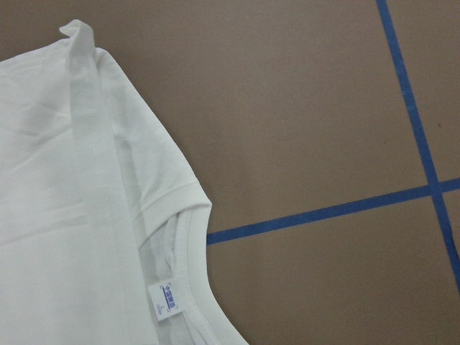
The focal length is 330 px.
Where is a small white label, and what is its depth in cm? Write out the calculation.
Position in the image: (163, 292)
Edge pixels: (161, 282), (171, 315)
Size in the image = √((171 - 161)² + (315 - 282)²) = 34 px
Actual size ≈ 3.0 cm
Distance from the camera = focal length × actual size / size in the image = 330 × 3.0 / 34 = 29.1 cm
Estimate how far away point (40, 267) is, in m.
0.289
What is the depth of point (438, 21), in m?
0.325
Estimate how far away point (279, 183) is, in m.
0.305
